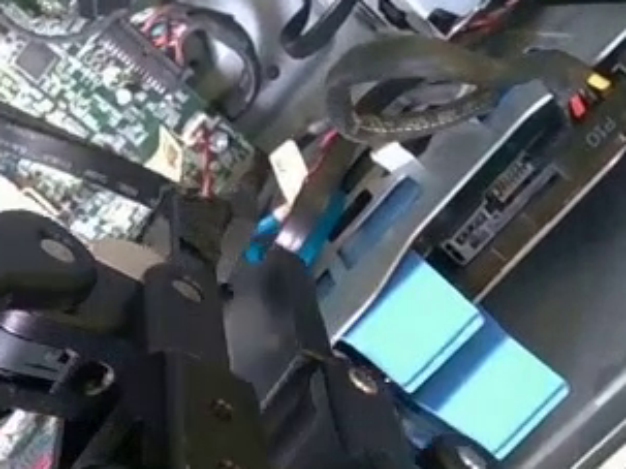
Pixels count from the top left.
Q: Can you tell me which is farther away, the point at (102, 412) or the point at (414, 112)?
A: the point at (414, 112)
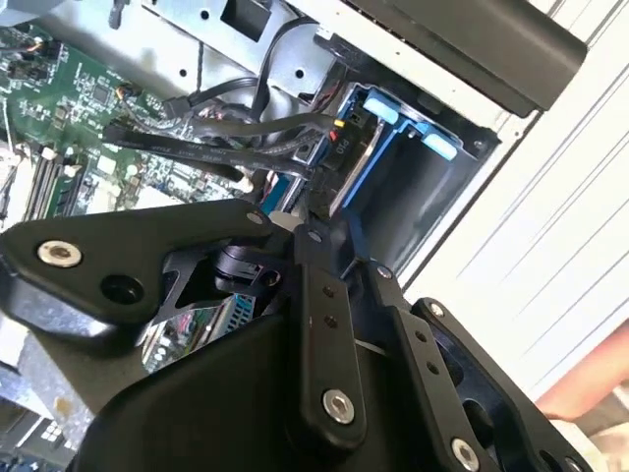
Q: Can you tell me which is farther away, the point at (505, 304) or the point at (552, 142)?
A: the point at (505, 304)
